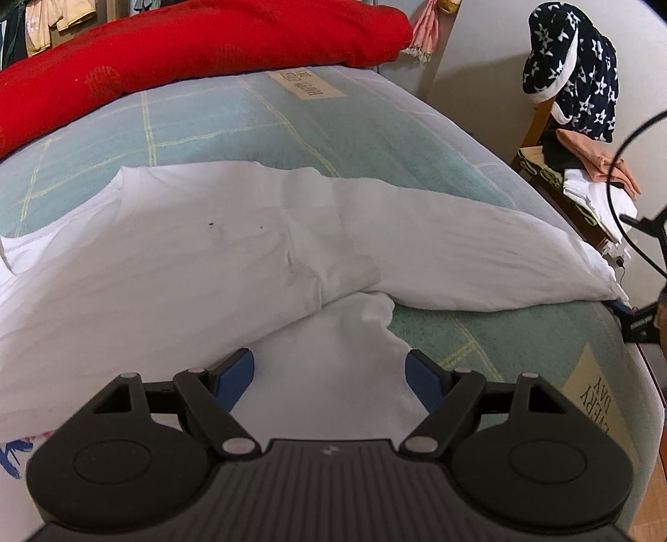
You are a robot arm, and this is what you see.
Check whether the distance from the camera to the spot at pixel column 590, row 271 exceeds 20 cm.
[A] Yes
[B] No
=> A
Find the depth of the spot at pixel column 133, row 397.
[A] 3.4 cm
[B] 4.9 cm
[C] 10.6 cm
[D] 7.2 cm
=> D
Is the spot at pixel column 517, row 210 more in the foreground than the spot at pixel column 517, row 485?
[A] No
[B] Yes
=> A
